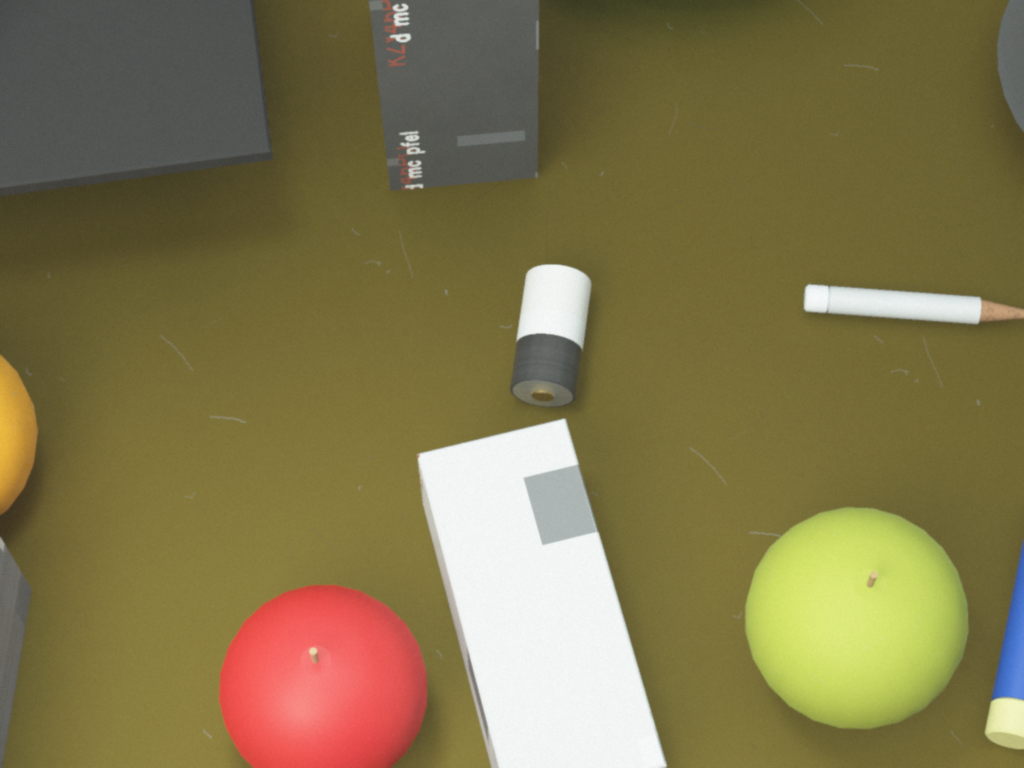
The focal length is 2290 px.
1. More than 200 centimetres between the camera and the battery at (550, 336)?
no
2. For this image, determine the depth of the pen at (906, 305). Measure in centimetres.
around 90.3 centimetres
3. how far away is pixel (125, 155) from the pen at (906, 305)
Measure in centimetres.
around 30.9 centimetres
4. Next, the distance between pixel (919, 502) and the battery at (550, 336). Measure in centimetres.
around 15.6 centimetres
